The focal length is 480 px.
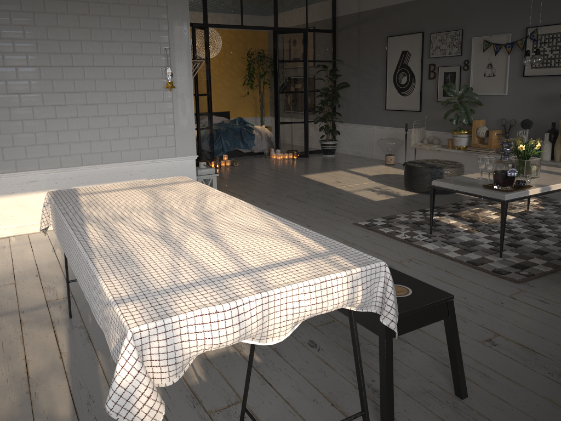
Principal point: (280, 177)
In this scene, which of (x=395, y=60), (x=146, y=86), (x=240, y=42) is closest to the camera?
(x=146, y=86)

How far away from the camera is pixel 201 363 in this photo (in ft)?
7.85

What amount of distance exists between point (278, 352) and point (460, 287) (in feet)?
4.69

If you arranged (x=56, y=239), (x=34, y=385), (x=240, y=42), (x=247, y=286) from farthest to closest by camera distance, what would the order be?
(x=240, y=42)
(x=56, y=239)
(x=34, y=385)
(x=247, y=286)

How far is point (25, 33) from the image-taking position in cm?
437

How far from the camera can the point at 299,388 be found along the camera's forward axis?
2.18m

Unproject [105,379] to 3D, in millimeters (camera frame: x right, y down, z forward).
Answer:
(-823, 951, 2280)

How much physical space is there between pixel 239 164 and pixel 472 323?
6125 millimetres

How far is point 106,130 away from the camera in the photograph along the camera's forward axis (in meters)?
4.85

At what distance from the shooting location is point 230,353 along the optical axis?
2481 millimetres

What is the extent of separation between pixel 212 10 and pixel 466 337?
6967mm

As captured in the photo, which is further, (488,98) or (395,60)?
(395,60)

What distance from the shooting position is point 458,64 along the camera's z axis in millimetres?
7068

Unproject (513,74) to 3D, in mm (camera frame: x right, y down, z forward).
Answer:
(3049, -1344, 6355)

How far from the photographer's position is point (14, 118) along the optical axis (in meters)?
4.43

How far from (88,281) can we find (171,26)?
3.92 meters

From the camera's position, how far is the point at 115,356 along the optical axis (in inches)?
52.0

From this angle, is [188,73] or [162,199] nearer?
[162,199]

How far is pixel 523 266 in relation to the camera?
3.53 meters

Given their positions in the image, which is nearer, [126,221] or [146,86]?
[126,221]

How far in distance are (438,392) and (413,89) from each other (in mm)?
6351

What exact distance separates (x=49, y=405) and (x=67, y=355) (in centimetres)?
41

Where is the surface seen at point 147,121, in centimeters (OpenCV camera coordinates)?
(-139, -58, 505)
